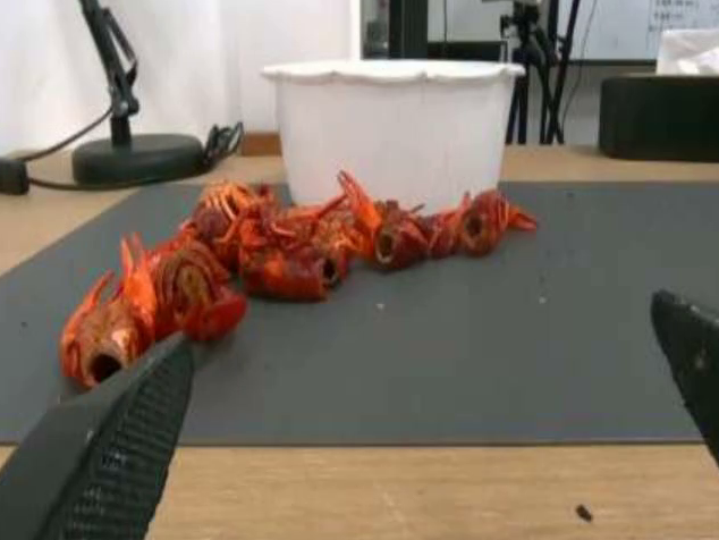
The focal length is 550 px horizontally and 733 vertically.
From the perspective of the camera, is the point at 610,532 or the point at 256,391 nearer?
the point at 610,532

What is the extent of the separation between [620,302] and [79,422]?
29.1 centimetres

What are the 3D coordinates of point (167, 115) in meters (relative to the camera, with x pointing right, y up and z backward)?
(-0.268, 0.161, -0.783)

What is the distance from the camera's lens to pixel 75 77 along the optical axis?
773 mm

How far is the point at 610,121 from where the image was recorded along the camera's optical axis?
27.12 inches

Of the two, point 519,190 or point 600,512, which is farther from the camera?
point 519,190

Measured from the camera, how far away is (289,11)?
0.706 metres

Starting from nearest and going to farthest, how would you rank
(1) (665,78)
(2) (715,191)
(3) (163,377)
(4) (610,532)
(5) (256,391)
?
(3) (163,377) → (4) (610,532) → (5) (256,391) → (2) (715,191) → (1) (665,78)

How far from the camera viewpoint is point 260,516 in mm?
176

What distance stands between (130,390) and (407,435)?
12.9 cm

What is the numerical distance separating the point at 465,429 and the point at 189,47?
0.672 m

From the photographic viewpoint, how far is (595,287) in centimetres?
32.9

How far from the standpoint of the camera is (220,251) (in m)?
0.342

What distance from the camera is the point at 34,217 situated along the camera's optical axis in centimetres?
48.6

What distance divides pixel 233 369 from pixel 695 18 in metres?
2.766

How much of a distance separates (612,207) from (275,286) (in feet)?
1.068

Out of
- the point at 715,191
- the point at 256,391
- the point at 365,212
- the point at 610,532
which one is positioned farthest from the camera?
the point at 715,191

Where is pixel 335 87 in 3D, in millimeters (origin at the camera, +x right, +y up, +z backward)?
(-18, 97, -401)

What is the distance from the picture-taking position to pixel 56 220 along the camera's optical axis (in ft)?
1.565

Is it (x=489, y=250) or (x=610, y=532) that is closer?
(x=610, y=532)

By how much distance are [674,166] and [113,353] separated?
0.653 metres

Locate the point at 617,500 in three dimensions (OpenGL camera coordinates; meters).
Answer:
(0.083, -0.056, -0.177)

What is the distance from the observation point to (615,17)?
2.390 metres
